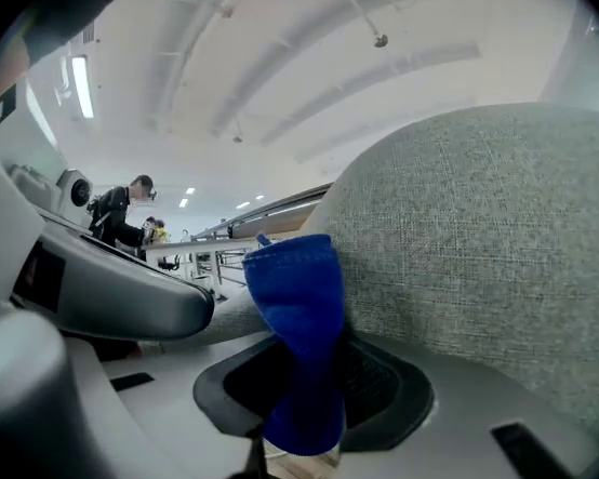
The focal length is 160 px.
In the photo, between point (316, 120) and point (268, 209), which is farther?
point (316, 120)

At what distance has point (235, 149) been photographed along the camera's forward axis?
4.202 meters

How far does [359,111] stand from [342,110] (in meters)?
0.426

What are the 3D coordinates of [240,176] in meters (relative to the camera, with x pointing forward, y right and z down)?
(5.285, -2.001, -2.130)

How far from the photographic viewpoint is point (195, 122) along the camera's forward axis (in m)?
3.047

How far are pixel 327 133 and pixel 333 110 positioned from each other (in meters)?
0.793

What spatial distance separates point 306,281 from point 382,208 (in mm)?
63

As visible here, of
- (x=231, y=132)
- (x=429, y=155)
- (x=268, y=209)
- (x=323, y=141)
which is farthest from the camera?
(x=323, y=141)

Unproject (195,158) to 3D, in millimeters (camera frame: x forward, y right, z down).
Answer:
(4059, -2979, -2327)

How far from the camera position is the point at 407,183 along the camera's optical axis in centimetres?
8.6

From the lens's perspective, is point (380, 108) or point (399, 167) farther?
point (380, 108)

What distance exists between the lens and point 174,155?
3703 mm

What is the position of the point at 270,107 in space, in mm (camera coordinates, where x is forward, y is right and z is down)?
(3151, -677, -2963)

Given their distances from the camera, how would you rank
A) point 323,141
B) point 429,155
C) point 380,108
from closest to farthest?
1. point 429,155
2. point 380,108
3. point 323,141

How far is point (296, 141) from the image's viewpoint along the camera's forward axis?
171.98 inches

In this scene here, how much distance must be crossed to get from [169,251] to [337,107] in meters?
4.272

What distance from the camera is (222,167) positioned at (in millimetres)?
4691

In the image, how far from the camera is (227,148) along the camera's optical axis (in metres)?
4.098

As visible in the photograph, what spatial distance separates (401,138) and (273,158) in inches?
215.41

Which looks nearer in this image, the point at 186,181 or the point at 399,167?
the point at 399,167

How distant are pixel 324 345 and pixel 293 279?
42 mm

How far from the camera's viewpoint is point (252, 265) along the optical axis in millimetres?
96

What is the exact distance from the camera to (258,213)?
146.1 centimetres
